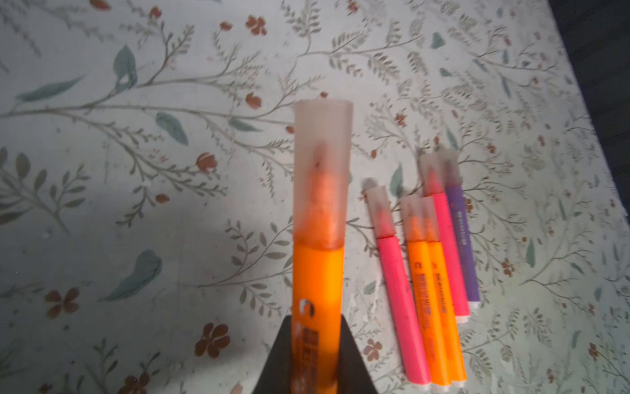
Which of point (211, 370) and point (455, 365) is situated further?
point (455, 365)

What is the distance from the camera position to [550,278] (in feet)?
0.859

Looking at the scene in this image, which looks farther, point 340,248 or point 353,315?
point 353,315

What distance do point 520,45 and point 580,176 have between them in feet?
0.691

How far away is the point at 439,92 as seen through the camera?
0.820 ft

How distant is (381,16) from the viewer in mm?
236

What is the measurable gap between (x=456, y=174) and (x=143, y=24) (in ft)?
0.852

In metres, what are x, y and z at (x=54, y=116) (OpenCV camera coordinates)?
(-0.131, -0.038, 0.113)

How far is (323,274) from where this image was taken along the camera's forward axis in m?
0.066

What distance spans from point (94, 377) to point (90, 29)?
168mm

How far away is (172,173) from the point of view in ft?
0.423

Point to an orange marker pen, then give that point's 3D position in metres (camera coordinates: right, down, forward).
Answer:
(316, 286), at (0.000, 0.024, 0.066)

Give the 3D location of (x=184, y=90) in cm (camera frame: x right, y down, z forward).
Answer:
(-8.2, -6.2, 14.1)

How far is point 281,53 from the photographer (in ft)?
0.577

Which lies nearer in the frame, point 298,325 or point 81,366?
point 298,325

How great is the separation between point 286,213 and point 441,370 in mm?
151

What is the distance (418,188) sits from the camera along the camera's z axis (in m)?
0.207

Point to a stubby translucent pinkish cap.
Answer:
[323,171]

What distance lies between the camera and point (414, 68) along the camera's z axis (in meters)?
0.240
